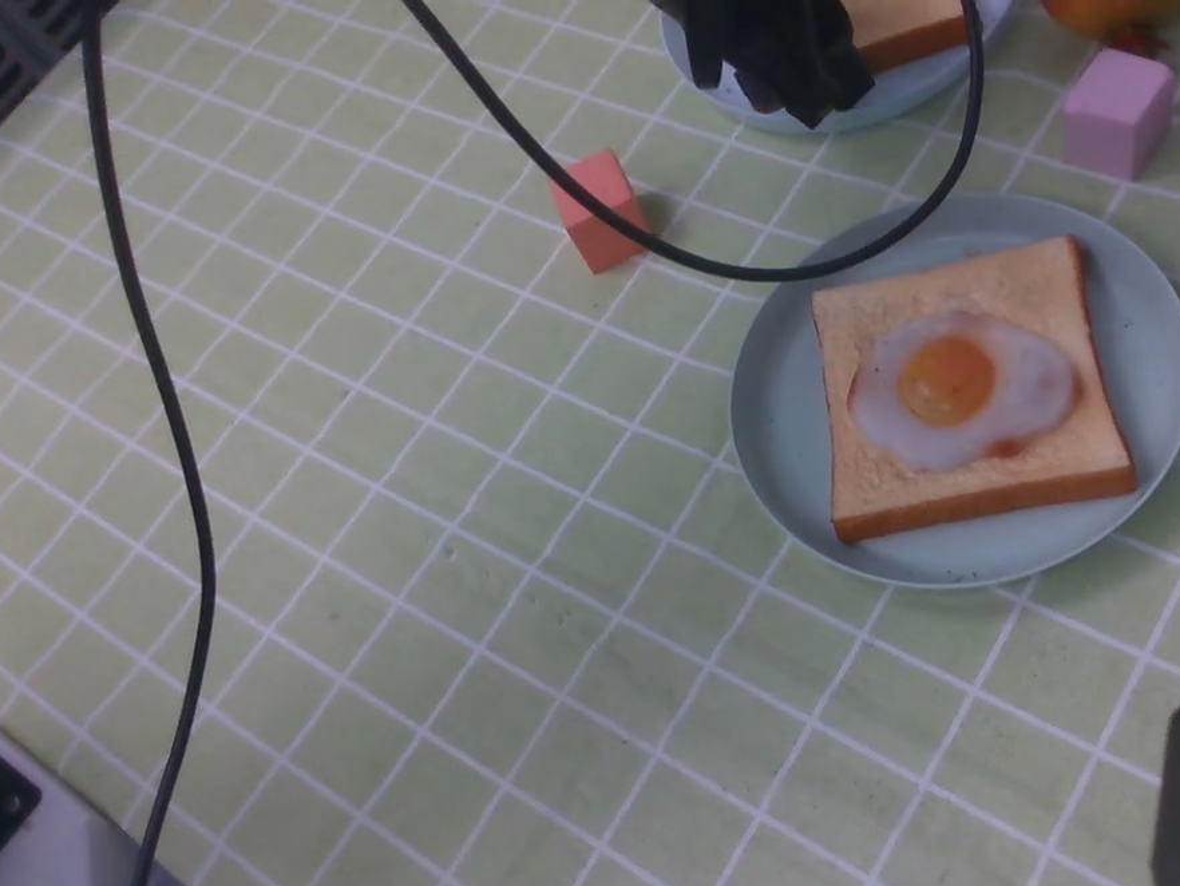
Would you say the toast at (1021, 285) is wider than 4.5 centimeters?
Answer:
yes
